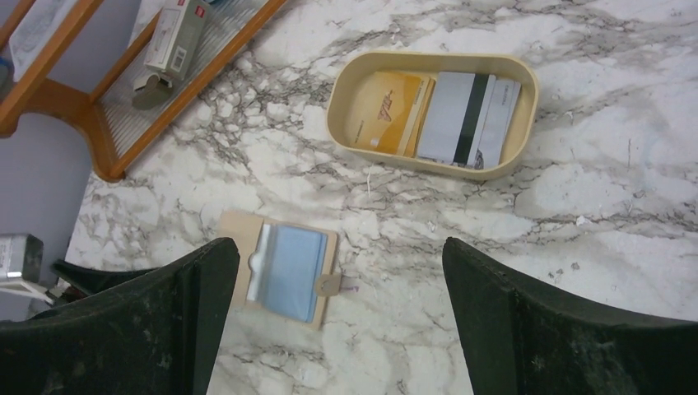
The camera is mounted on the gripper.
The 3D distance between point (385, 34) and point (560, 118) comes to 203 mm.
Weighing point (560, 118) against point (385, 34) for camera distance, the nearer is point (560, 118).
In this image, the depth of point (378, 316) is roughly 351 mm.
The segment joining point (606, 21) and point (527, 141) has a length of 134 mm.
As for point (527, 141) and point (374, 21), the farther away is point (374, 21).
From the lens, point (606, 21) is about 301 mm away.
